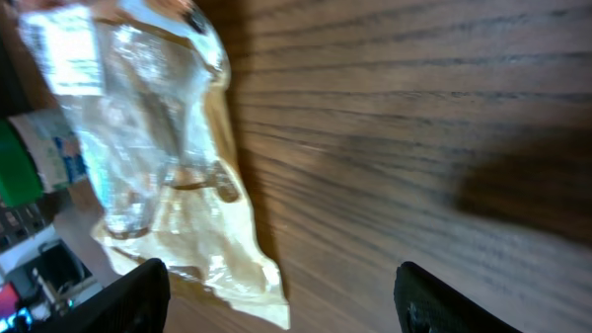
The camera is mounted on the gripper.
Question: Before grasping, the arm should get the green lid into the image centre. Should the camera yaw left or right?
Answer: left

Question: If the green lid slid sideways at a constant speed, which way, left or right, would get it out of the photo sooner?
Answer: left

